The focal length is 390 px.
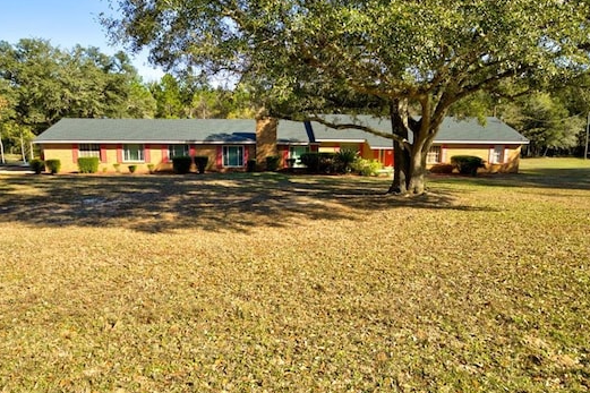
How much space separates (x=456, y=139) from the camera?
28825 millimetres

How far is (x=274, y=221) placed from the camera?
34.7 ft

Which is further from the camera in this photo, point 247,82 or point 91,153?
point 91,153

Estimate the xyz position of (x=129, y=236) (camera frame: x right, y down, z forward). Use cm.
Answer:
(-380, 90, 881)

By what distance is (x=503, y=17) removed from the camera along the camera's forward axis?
6479mm

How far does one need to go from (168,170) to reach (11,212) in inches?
670

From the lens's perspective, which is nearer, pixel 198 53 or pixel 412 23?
pixel 412 23

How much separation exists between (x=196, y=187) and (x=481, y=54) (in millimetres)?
14010

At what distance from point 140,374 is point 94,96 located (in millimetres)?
43063

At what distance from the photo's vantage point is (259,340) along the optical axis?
430cm

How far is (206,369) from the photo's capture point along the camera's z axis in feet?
12.3

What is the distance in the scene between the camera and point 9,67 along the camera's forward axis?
40185mm

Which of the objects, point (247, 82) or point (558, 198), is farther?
point (558, 198)

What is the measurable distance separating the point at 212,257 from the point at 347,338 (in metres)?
3.60

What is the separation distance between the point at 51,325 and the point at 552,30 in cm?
886

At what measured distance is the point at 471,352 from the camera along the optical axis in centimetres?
408

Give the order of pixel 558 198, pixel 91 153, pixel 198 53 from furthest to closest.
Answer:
pixel 91 153 → pixel 558 198 → pixel 198 53

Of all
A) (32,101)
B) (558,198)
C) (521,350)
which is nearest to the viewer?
(521,350)

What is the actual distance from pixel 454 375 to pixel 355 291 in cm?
206

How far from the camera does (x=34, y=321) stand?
4.66 m

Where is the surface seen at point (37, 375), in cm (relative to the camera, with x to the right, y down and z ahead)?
(-239, 166, 362)

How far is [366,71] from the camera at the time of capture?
9063mm

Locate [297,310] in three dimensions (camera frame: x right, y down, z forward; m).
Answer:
(0.03, 1.47, 5.04)
